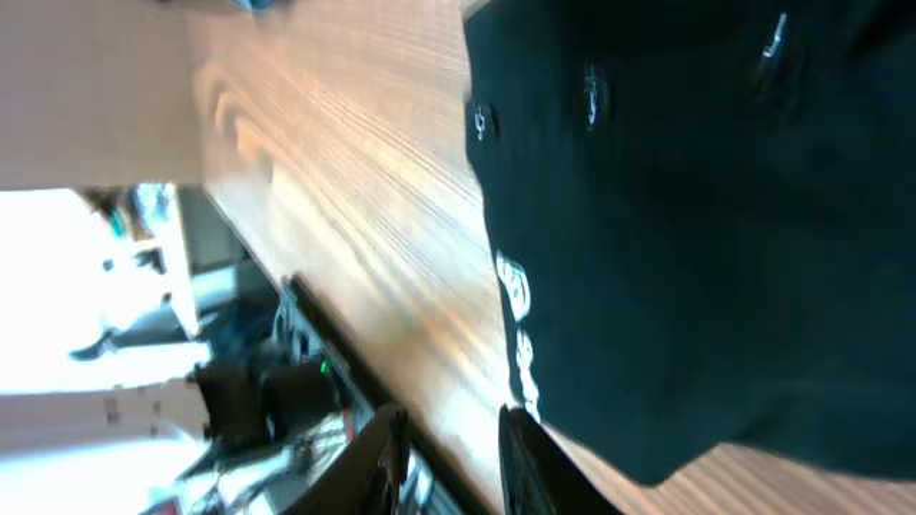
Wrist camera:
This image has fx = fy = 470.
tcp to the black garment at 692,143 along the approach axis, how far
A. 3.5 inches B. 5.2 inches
A
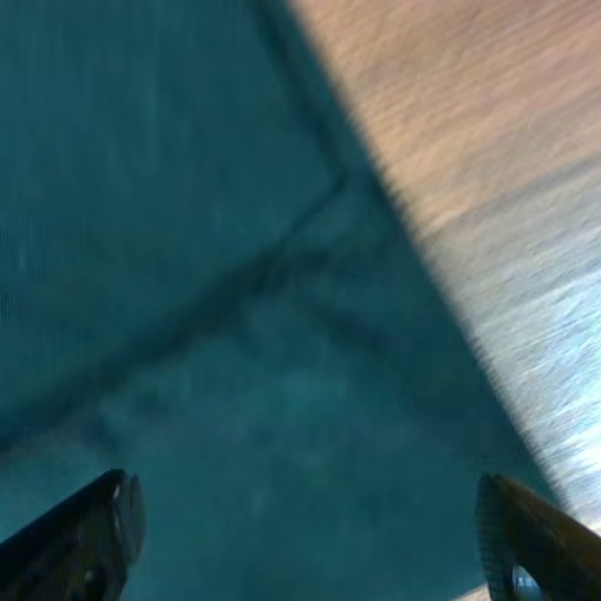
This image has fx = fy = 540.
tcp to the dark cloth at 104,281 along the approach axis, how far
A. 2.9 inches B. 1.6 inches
A
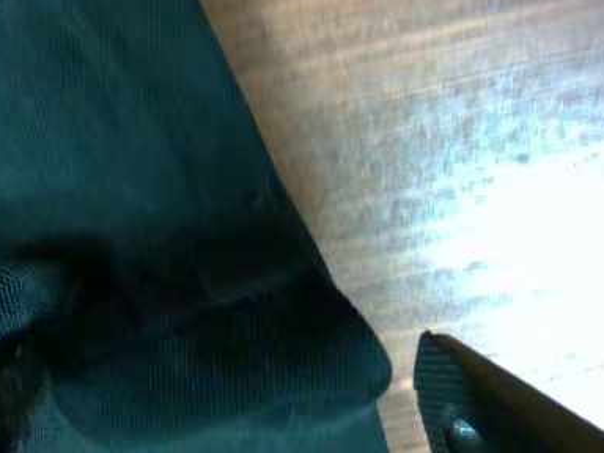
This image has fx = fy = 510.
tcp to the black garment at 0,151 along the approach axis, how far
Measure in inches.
1.0 inches
